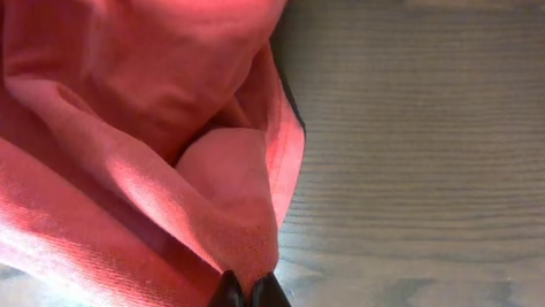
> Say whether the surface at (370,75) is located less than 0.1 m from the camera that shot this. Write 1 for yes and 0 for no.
0
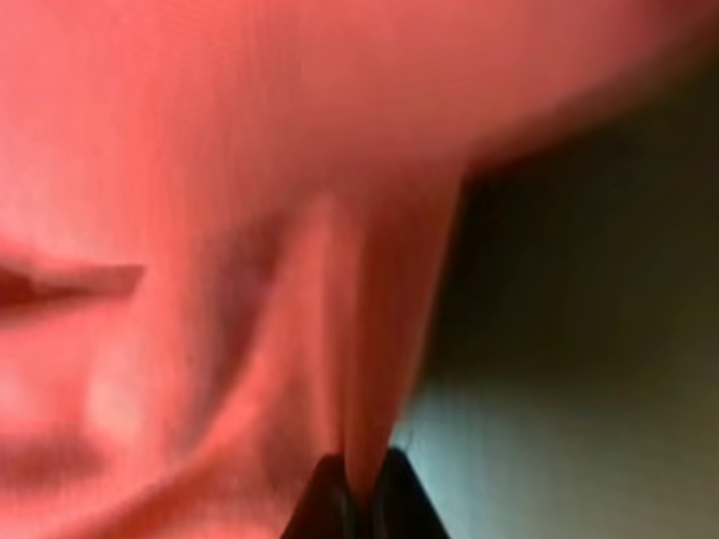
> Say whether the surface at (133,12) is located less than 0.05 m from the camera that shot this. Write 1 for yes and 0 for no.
0
